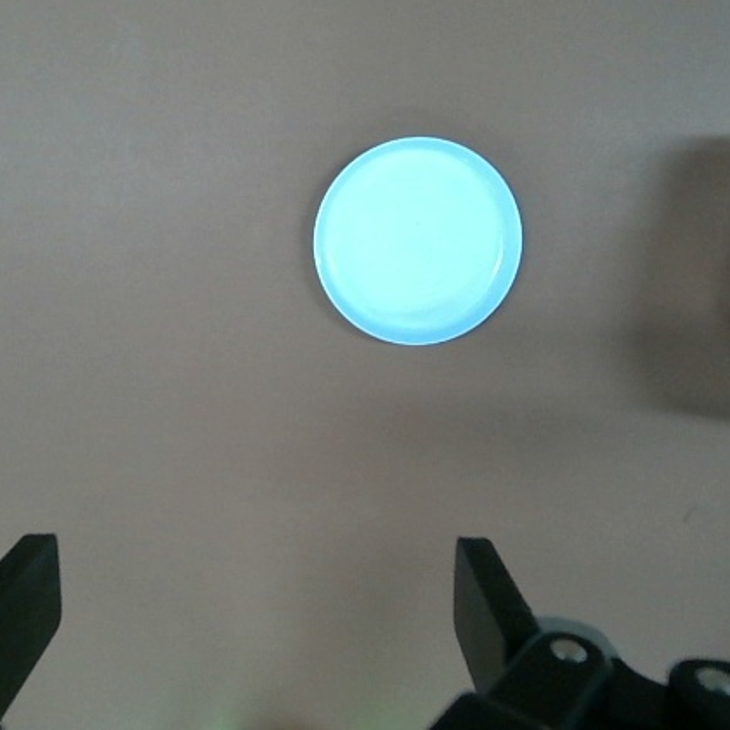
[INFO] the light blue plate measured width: 7.3 inches
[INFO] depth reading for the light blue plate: 24.3 inches
